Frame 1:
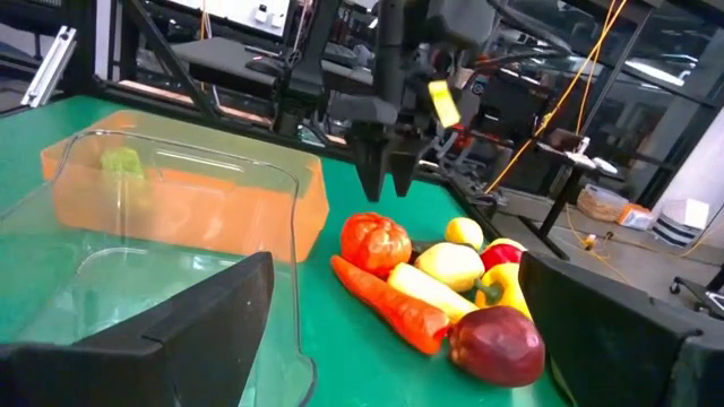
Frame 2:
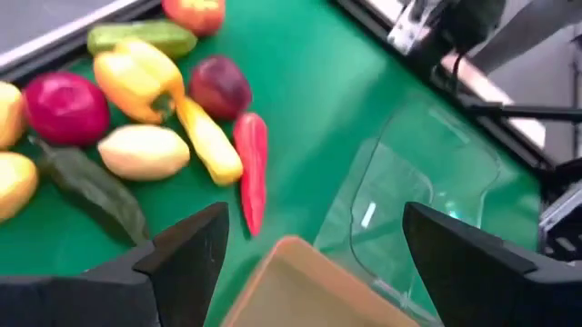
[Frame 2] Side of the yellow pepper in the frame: left.
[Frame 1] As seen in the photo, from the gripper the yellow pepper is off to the right.
